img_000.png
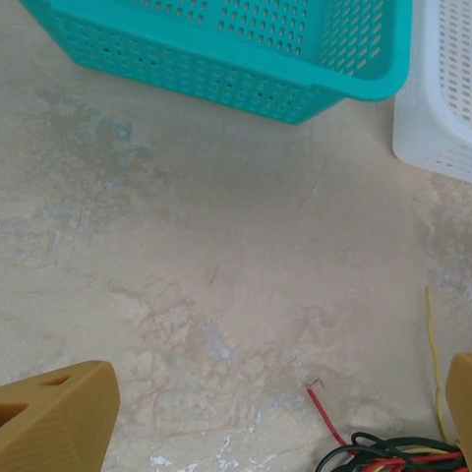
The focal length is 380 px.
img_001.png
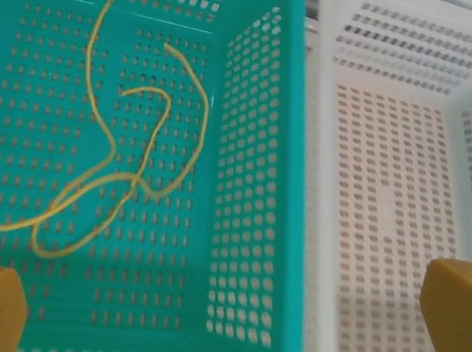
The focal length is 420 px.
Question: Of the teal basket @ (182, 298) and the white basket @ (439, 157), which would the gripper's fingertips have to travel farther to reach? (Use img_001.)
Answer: the white basket

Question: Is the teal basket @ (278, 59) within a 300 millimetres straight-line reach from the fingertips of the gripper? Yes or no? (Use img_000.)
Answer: yes

